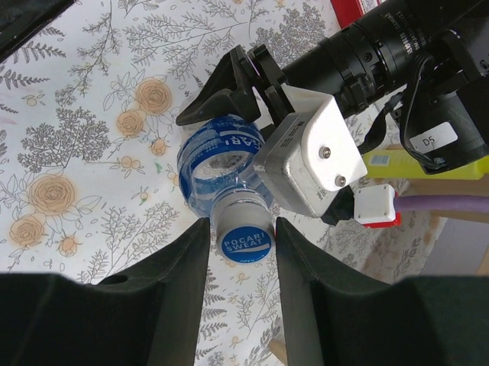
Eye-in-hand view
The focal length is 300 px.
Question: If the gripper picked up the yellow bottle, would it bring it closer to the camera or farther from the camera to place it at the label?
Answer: closer

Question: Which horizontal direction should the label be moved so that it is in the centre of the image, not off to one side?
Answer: left

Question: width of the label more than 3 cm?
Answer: no

